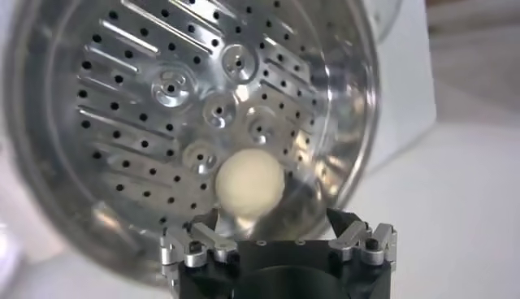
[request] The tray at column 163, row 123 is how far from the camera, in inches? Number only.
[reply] 9.9
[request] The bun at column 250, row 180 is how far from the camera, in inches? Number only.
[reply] 11.0
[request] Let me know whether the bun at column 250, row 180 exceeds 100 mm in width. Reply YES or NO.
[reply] NO
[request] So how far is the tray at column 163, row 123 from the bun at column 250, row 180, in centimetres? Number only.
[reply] 10.2
